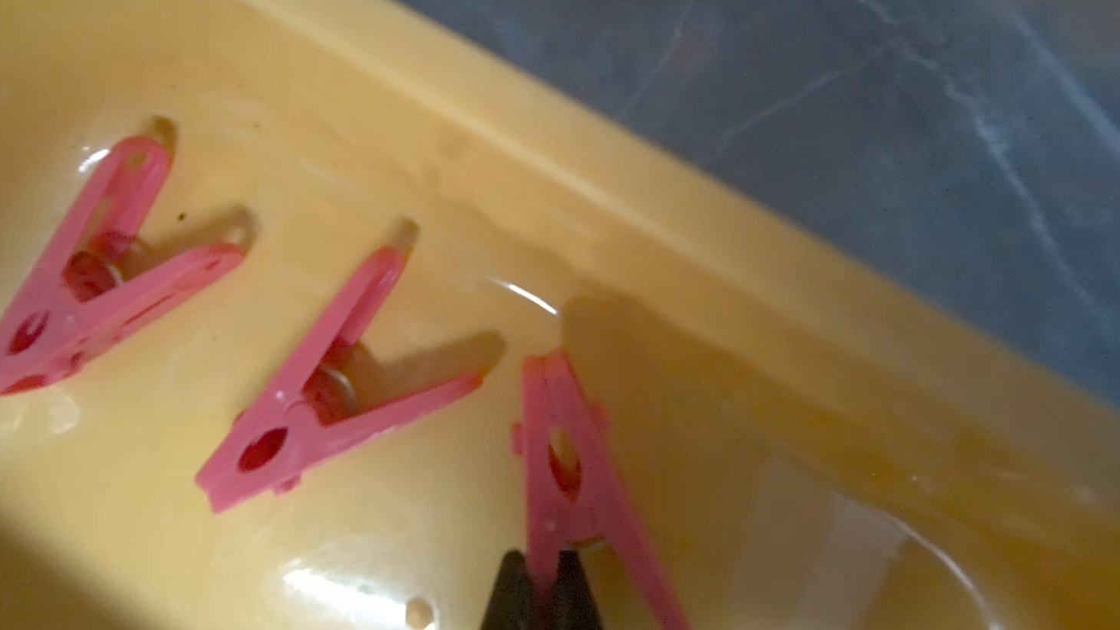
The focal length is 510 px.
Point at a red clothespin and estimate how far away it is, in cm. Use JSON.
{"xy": [581, 510], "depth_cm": 9.8}
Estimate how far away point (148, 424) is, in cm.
11.1
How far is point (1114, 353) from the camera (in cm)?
9.7
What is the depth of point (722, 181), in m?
0.102
